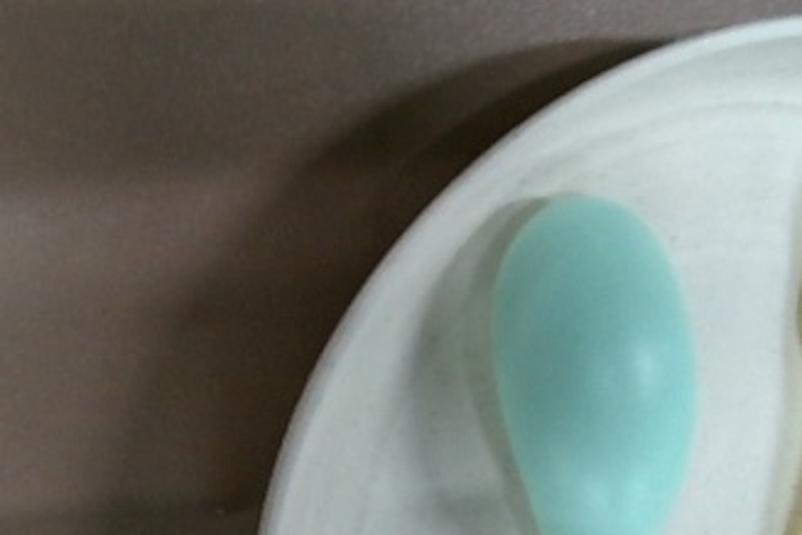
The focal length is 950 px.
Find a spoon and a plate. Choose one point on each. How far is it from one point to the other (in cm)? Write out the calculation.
Spoon: at (594, 357), depth ≈ 15.9 cm
Plate: at (724, 133), depth ≈ 17.2 cm
Offset across the image ≈ 4.9 cm
Depth offset = 17.2 - 15.9 = 1.3 cm
Straight-line distance = sqrt(offset across the image^2 + depth offset^2) = sqrt(4.9^2 + 1.3^2) = 5.1 cm
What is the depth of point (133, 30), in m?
0.147
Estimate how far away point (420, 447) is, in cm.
17.1
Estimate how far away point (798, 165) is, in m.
0.178
